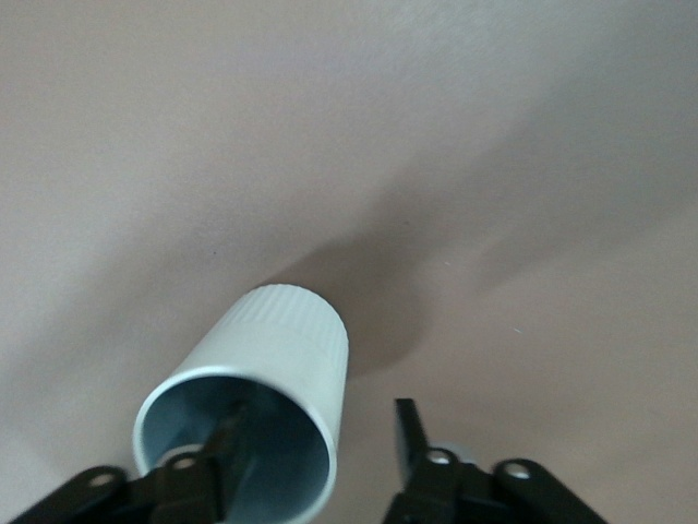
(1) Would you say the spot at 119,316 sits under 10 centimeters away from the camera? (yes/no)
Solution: no
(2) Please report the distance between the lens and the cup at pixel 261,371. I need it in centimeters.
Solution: roughly 14.5 centimeters
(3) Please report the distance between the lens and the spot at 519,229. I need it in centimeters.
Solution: roughly 22.2 centimeters
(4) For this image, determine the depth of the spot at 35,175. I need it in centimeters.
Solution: roughly 23.1 centimeters
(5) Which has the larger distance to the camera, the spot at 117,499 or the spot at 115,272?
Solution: the spot at 115,272
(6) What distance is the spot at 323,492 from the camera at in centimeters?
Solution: roughly 15.5 centimeters
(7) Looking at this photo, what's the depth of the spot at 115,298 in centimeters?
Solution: roughly 25.0 centimeters
